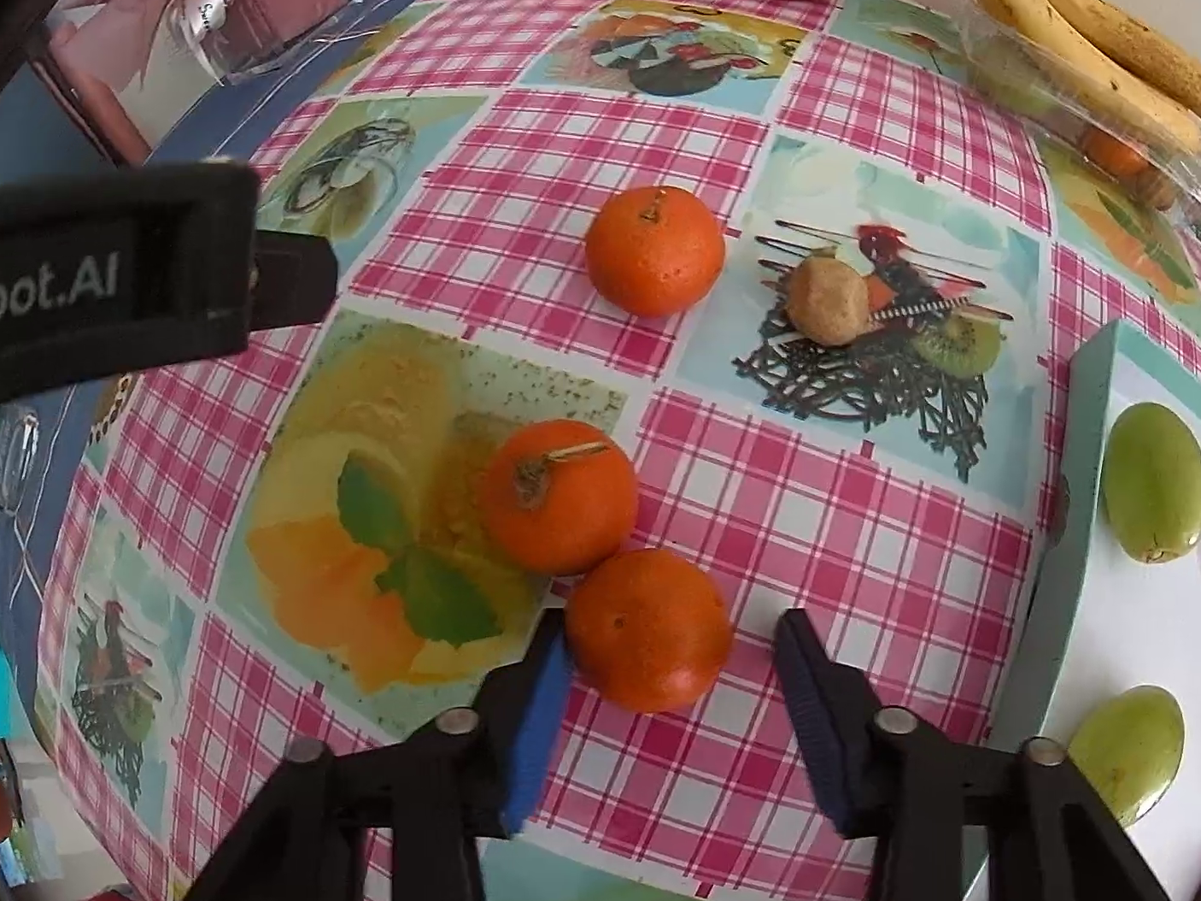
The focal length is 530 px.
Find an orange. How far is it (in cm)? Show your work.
Pixel: (651, 631)
Edges: (600, 566), (700, 695)
Span in pixels = √((700 - 600)² + (695 - 566)²) = 163 px
Real span ≈ 3.3 cm
Distance from the camera = focal length × real span / span in pixels = 530 × 3.3 / 163 = 10.7 cm
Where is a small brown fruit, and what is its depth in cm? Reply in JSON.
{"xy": [826, 295], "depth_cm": 12.7}
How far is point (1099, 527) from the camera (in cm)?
12.6
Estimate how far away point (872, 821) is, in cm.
5.6
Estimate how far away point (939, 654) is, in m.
0.12
